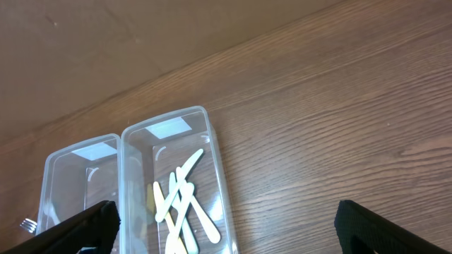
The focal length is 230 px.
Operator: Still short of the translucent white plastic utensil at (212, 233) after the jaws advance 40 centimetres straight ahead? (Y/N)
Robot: N
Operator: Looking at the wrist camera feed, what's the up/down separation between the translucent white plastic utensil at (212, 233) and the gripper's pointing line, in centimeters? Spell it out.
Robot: Twenty-nine centimetres down
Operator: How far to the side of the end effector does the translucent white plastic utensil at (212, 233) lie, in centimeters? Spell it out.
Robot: Two centimetres to the left
